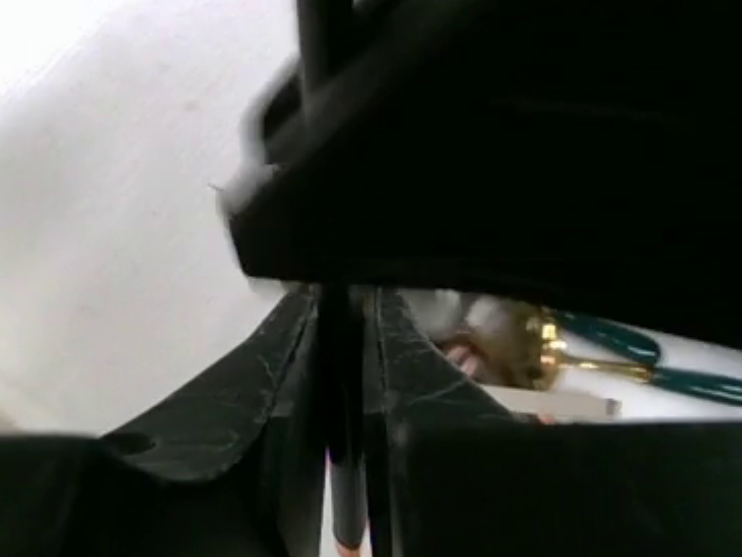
**Question:** Would the gripper have to move left or right to meet the teal handle at (724,389)? Tell me briefly.
**Answer:** From the hand's current position, the teal handle at (724,389) is to the right.

**Question:** if the hand moves 0.09 m straight ahead, does it still fall short of the teal handle at (724,389)
(Y/N)
**Answer:** Y

